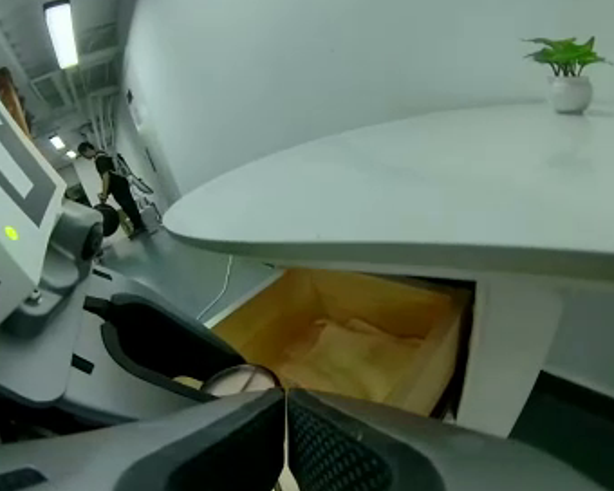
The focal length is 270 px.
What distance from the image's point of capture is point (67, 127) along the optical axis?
141.88 inches

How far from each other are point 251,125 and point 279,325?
1101 millimetres

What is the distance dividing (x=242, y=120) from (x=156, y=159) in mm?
2468

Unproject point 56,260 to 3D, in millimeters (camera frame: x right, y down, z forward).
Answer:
(-98, 5, 83)

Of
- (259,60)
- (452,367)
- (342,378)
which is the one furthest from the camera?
(259,60)

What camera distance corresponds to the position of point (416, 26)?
50.5 centimetres

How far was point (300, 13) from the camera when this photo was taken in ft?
2.310

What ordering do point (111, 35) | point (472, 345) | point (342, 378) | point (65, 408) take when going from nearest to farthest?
point (65, 408), point (472, 345), point (342, 378), point (111, 35)

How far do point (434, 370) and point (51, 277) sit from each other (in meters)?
0.244

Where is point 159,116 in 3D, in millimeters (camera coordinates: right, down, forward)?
(-1363, -1229, 2232)

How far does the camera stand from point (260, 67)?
964 mm

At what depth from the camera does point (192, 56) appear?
4.337 ft

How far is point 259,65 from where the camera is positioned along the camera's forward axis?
965mm

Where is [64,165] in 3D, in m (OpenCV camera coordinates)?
(-4.429, -1.537, 3.865)

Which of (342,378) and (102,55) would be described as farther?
(102,55)

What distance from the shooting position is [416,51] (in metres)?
0.539

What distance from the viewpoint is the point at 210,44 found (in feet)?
3.723

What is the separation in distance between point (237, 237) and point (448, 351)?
19.6cm

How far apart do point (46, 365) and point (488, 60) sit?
71.4cm

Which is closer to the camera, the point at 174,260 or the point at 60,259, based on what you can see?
the point at 60,259

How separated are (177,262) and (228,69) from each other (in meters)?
1.932

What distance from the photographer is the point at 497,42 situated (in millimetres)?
405

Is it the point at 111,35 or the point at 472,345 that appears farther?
the point at 111,35
